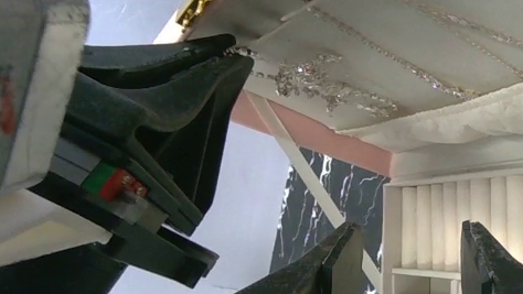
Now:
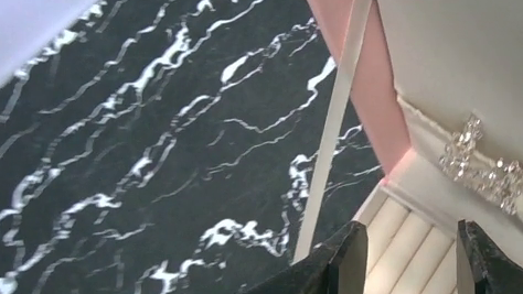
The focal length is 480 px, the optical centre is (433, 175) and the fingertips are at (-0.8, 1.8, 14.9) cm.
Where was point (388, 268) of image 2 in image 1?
[418, 228]
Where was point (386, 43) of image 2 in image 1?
[297, 112]
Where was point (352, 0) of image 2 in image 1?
[256, 110]
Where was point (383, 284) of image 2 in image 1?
[416, 240]
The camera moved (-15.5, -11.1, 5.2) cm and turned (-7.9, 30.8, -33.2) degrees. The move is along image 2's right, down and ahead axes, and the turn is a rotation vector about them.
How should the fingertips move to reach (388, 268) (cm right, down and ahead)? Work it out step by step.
In image 1: (418, 228)
Lens distortion: small
Without the rotation = (418, 228) rotated by (7.9, -30.8, 33.2) degrees = (130, 63)
Disparity in x = 130 − 388 = -258 px
Pixels from centre = 130 − 433 = -303 px
Depth = (focal length × move right − pixels from centre × move ahead) ÷ disparity = (480 × (-15.5) − (-303) × 5.2) ÷ (-258) = (-7440 − (-1575.6)) ÷ (-258) = -5864.4 ÷ (-258) = 22.7 cm
Right of the camera = (x − centre x) × depth ÷ focal length = (388 − 433) × 22.7 ÷ 480 = -2.1 cm
Down from the camera = (y − centre y) × depth ÷ focal length = (268 − 175) × 22.7 ÷ 480 = 4.4 cm
From the fingertips = (right, down, depth) − fingertips = (-2.1, 4.4, 22.7) − (-0.8, 1.8, 14.9) = (-1.3, 2.6, 7.8) cm
Is that point where the fingertips would close? no
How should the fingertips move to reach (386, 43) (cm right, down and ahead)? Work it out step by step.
In image 1: (297, 112)
Lens distortion: small
Without the rotation = (297, 112) rotated by (7.9, -30.8, 33.2) degrees = (47, -175)
Disparity in x = 47 − 386 = -339 px
Pixels from centre = 47 − 433 = -386 px
Depth = (focal length × move right − pixels from centre × move ahead) ÷ disparity = (480 × (-15.5) − (-386) × 5.2) ÷ (-339) = (-7440 − (-2007.2)) ÷ (-339) = -5432.8 ÷ (-339) = 16.0 cm
Right of the camera = (x − centre x) × depth ÷ focal length = (386 − 433) × 16.0 ÷ 480 = -1.6 cm
Down from the camera = (y − centre y) × depth ÷ focal length = (43 − 175) × 16.0 ÷ 480 = -4.4 cm
From the fingertips = (right, down, depth) − fingertips = (-1.6, -4.4, 16.0) − (-0.8, 1.8, 14.9) = (-0.8, -6.2, 1.1) cm
Is that point where the fingertips would close? no
